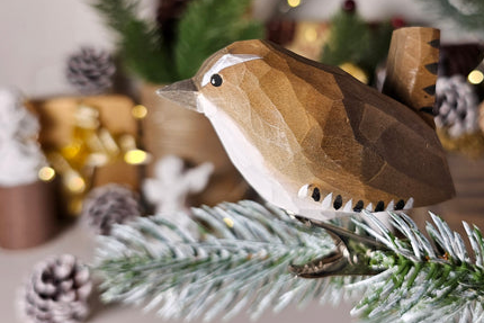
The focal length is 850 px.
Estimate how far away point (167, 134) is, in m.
0.529
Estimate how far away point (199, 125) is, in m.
0.524
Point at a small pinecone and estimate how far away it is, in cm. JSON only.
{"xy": [55, 295], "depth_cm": 40.0}
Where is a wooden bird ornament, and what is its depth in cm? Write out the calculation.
Position in the image: (325, 127)
Endpoints: (159, 91), (442, 152)
Apparent span = √((442 − 159)² + (152 − 91)²) = 289 px
True span ≈ 9.9 cm
Distance from the camera = focal length × true span / apparent span = 850 × 9.9 / 289 = 29.1 cm
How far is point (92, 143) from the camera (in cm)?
53.9
